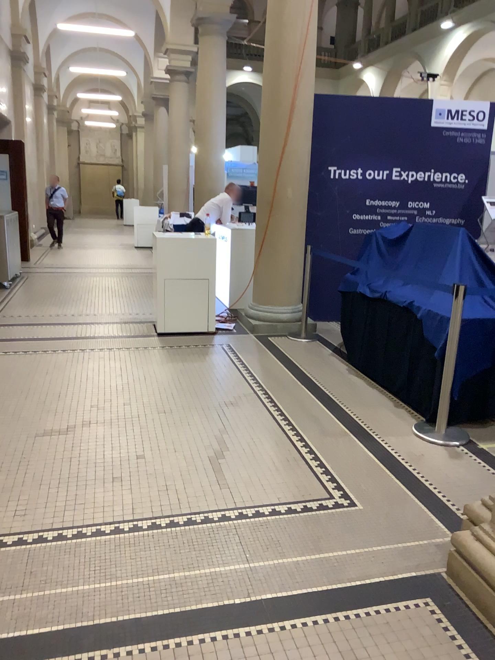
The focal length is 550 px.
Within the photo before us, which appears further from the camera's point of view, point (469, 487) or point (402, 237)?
point (402, 237)

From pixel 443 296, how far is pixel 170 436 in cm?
197

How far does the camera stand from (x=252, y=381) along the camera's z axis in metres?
4.21

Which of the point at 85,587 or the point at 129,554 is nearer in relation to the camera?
the point at 85,587

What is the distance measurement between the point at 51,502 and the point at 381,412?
2173 mm

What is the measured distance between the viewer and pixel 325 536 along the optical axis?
2.38 meters

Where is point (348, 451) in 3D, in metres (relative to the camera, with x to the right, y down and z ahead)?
(0.58, 0.74, 3.14)

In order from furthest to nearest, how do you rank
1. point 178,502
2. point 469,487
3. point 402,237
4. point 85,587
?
1. point 402,237
2. point 469,487
3. point 178,502
4. point 85,587

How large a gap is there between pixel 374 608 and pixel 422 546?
46 cm

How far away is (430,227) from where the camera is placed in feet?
13.9

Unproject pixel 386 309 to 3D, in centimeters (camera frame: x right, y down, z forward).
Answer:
(108, -10, 423)

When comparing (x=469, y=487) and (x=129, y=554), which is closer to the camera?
(x=129, y=554)

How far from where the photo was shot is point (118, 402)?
372 centimetres

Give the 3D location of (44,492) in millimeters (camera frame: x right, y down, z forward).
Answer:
(-972, 814, 2633)

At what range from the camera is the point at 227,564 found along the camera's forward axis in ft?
7.11

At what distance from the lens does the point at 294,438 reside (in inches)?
129

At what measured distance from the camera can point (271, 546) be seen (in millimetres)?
2291

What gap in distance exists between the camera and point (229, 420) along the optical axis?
352 cm

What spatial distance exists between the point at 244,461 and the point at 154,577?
1000mm

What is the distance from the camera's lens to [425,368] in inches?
145

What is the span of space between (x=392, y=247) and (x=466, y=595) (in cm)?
304

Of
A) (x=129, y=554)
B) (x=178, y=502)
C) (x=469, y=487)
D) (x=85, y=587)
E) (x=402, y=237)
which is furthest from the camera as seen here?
(x=402, y=237)

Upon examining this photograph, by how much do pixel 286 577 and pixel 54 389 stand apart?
242 cm
